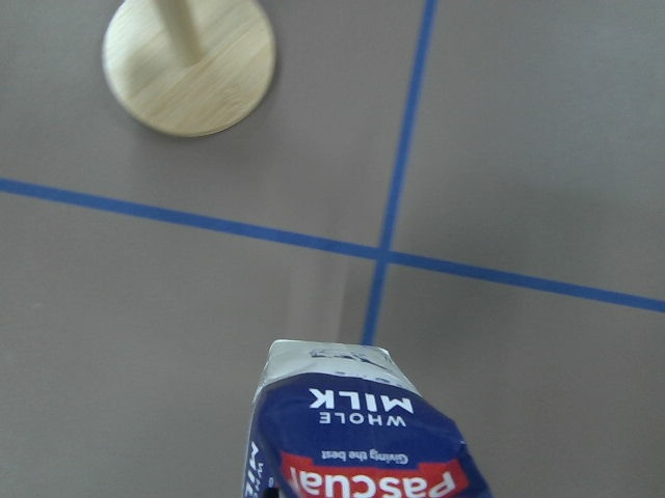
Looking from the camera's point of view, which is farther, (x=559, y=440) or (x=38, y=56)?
(x=559, y=440)

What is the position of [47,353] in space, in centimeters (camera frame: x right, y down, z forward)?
(-21.4, 7.6, 36.1)

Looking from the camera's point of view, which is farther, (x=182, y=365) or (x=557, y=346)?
(x=557, y=346)

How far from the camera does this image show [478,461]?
38.9cm

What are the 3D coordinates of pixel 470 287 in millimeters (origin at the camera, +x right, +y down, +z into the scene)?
(113, 30, 397)

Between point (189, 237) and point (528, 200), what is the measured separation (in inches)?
10.99

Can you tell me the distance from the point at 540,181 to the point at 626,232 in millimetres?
88

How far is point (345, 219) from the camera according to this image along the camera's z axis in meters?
0.390

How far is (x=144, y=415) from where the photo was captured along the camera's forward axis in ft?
1.197

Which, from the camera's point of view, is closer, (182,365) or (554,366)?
(182,365)

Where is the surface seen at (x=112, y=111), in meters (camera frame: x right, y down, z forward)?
(-0.171, -0.109, 0.376)

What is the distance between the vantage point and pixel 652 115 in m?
0.424

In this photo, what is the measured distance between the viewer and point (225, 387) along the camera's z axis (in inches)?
14.66

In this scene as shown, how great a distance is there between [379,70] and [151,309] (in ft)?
0.872

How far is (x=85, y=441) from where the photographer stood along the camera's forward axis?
360 millimetres

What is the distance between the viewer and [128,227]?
372 millimetres

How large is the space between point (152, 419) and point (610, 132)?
0.446 m

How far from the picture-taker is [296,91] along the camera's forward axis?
0.392 meters

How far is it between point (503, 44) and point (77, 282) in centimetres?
39.7

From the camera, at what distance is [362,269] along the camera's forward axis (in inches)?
15.30

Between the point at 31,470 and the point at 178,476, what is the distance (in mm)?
107
